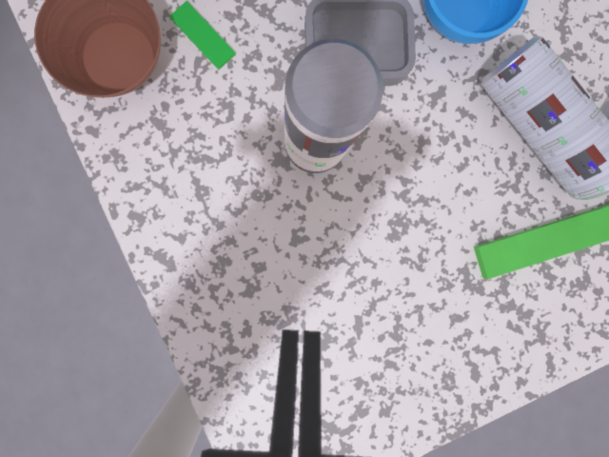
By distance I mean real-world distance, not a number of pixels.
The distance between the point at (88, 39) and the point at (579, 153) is 0.410 meters.
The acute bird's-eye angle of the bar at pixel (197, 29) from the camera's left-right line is 47 deg.
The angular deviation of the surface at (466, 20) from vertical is 90 deg.
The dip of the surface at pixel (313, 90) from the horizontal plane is 0 deg.
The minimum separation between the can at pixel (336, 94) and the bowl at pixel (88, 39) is 0.108 meters.
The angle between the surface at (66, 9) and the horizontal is 67 deg.
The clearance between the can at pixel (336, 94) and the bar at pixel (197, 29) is 0.076 meters.
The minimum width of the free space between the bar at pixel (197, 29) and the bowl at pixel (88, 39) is 0.022 meters.
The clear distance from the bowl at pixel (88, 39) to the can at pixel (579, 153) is 0.262 meters.
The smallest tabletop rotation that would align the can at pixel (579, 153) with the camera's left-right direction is 50 deg.
